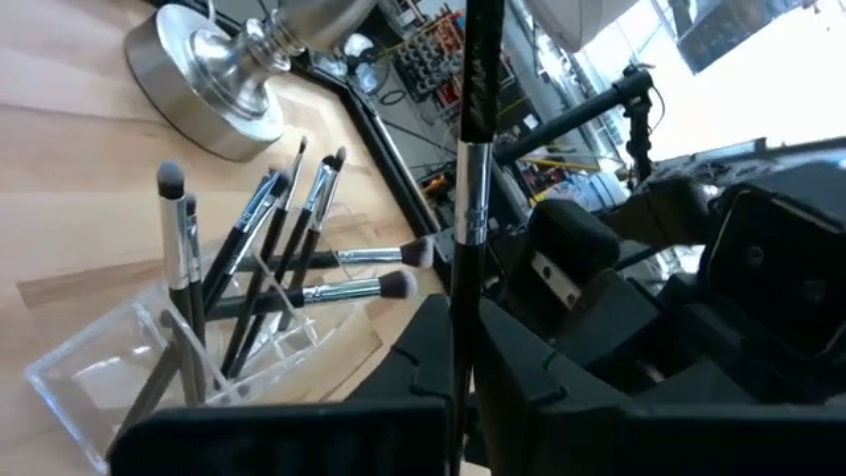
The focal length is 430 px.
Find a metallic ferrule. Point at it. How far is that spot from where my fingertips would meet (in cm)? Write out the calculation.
Where the fingertips would meet: pixel (466, 317), depth ≈ 11.0 cm
Metallic ferrule: pixel (473, 152), depth ≈ 8.3 cm
Forward = object depth - fingertip depth = 8.3 - 11.0 = -2.7 cm
Right of the fingertips ≈ -0.1 cm
Down from the fingertips ≈ -3.7 cm
Total distance = sqrt(forward^2 + right^2 + down^2) = sqrt((-2.7)^2 + (-0.1)^2 + (-3.7)^2) = 4.6 cm
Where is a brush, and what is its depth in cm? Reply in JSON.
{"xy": [465, 325], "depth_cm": 9.4}
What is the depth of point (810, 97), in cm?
297.8
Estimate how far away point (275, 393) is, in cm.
27.3
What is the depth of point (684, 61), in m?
3.82
